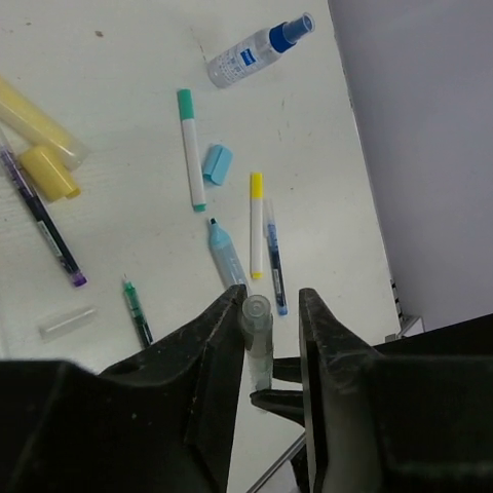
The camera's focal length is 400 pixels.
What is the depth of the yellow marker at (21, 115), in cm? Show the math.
True size ≈ 2.3 cm
Opposite edges: (13, 127), (32, 103)
Size in the image = √((32 - 13)² + (127 - 103)²) = 31 px
Depth = focal length · true size / size in the image = 400 · 2.3 / 31 = 29.7 cm
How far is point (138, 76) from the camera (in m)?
0.373
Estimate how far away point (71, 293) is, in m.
0.320
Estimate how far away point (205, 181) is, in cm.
42.4
